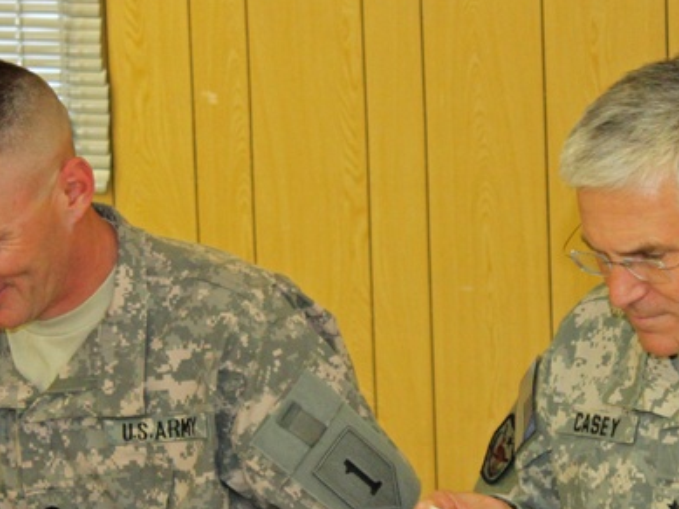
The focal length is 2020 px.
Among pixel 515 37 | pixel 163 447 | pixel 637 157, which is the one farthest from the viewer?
pixel 515 37

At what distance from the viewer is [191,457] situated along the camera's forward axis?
314 centimetres

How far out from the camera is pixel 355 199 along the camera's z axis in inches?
177

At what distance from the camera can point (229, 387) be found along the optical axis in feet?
10.4

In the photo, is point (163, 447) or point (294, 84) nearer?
point (163, 447)

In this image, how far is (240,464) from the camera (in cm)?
313

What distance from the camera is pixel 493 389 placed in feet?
14.5

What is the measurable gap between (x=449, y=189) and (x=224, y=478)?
4.59 feet

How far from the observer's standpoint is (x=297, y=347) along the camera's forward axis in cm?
318

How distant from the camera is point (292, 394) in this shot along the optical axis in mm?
3142

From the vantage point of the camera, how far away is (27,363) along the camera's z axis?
3261mm

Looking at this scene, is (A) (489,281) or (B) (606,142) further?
(A) (489,281)

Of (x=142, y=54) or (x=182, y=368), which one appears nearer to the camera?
(x=182, y=368)

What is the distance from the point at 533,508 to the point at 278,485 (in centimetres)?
39

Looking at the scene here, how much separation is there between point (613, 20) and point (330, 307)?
922 mm

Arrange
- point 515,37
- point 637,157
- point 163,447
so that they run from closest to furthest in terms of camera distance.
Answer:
point 637,157, point 163,447, point 515,37

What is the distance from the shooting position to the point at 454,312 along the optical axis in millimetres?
4425

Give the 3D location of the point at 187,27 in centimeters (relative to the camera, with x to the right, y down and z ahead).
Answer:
(-34, -52, 461)

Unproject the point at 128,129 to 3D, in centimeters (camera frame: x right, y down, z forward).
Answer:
(-49, -29, 468)

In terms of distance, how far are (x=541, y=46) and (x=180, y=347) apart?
1.40m

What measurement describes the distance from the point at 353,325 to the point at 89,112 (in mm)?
792

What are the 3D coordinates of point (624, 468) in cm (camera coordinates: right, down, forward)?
(40, 30, 285)

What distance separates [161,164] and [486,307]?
0.84 metres
